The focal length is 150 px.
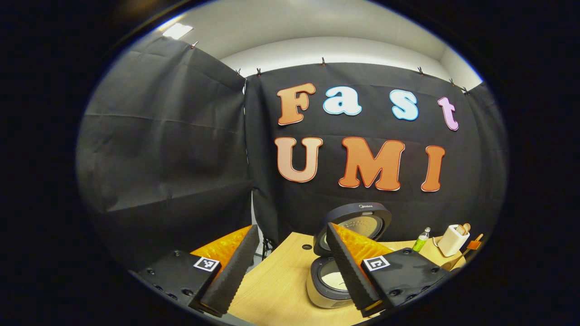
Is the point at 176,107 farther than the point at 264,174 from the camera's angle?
No

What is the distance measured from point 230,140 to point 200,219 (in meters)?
0.601

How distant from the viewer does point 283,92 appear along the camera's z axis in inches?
36.29

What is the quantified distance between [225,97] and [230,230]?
1.047 meters

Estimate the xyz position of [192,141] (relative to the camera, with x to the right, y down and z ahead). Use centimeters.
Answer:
(-50.7, -14.5, 61.9)

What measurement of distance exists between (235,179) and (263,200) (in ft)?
1.006

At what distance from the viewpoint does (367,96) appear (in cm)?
70.2

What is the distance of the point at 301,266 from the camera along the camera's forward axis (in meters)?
0.516

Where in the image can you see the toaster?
(453, 240)

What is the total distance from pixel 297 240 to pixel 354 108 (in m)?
0.974

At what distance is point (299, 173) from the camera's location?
917 millimetres

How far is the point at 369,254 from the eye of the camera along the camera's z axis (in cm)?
7.6

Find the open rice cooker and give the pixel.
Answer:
(337, 280)

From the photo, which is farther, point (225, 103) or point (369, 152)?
point (225, 103)

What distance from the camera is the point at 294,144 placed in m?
0.914

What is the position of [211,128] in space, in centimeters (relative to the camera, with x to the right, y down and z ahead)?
(-46.3, -24.7, 74.4)

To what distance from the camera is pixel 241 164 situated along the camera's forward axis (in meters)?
0.999

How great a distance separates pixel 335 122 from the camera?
0.792 metres

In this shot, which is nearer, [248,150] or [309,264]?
[309,264]
